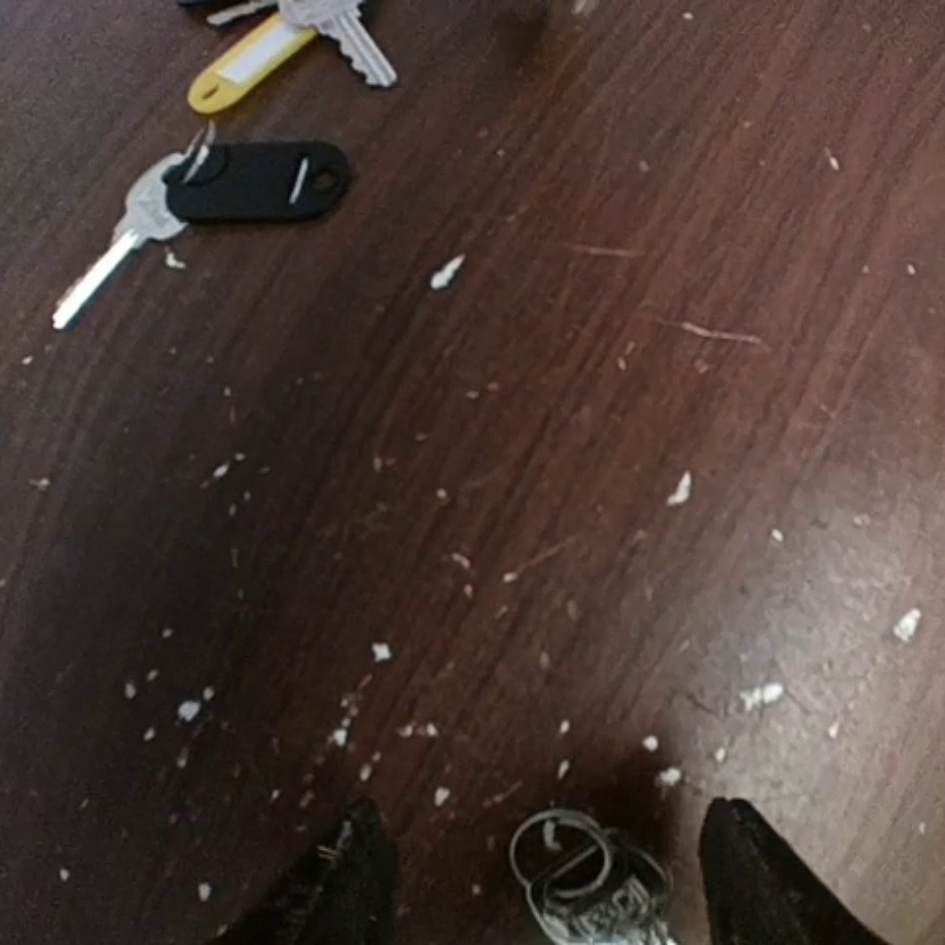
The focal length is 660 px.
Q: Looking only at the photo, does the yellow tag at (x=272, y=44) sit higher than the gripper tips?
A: yes
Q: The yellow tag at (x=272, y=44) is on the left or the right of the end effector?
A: left
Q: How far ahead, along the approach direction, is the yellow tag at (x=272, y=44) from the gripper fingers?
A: 0.116 m
